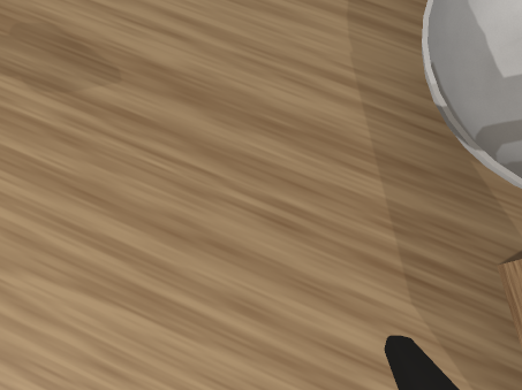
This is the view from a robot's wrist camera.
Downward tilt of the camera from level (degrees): 74
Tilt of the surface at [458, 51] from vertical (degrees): 59
